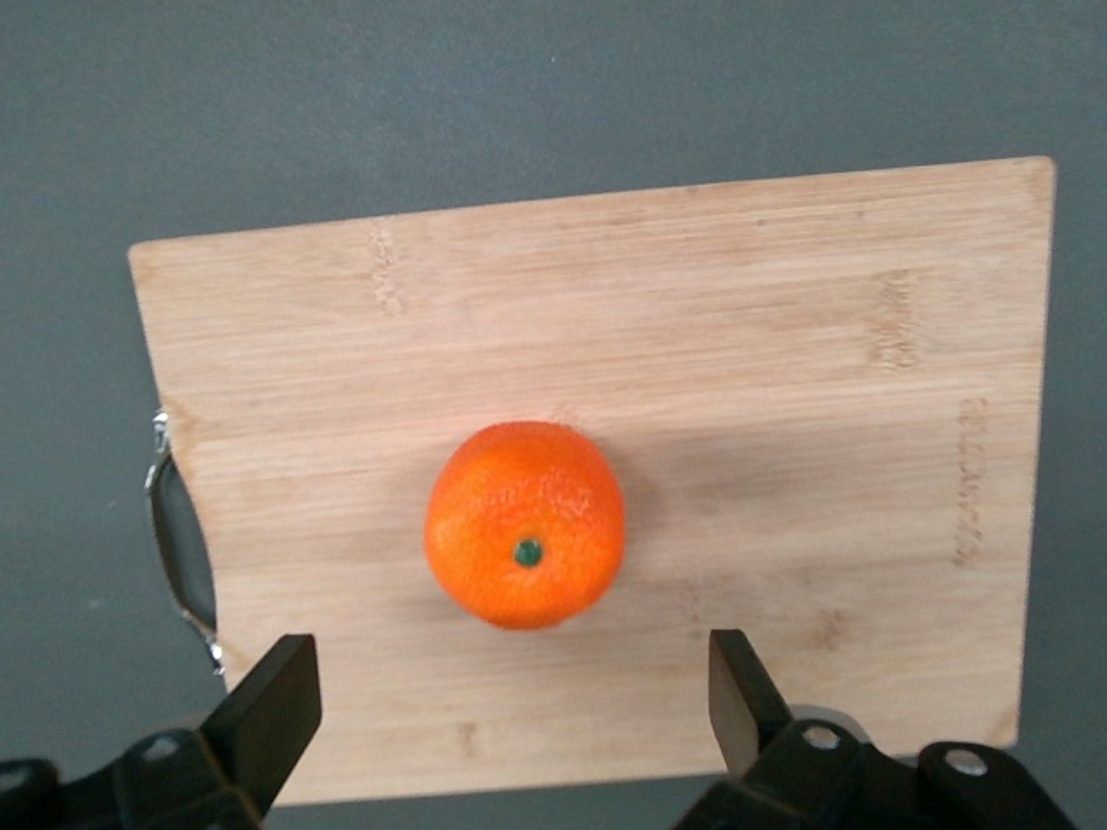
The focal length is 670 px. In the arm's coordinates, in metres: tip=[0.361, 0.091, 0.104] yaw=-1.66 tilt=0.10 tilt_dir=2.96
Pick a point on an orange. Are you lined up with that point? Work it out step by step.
Orange: at (524, 524)
Going straight down, the gripper lands at: (527, 593)
Offset right in the image: about 0.000 m
Offset up in the image: about 0.023 m
Image right, in the arm's axes = (cos(yaw), sin(yaw)) = (cos(-1.66), sin(-1.66)) = (-0.089, -0.996)
Image up, in the arm's axes = (-sin(yaw), cos(yaw)) = (0.996, -0.089)
Move = offset right * image right + offset up * image up = 0.000 * (-0.089, -0.996) + 0.023 * (0.996, -0.089) = (0.023, -0.002) m
Target = tip + move = (0.361, 0.091) + (0.023, -0.002) = (0.384, 0.089) m
Length of the move = sqrt(0.023^2 + (-0.002)^2) = 0.023 m
Lined up (within 0.02 m)? 0.023 >= 0.02, so no
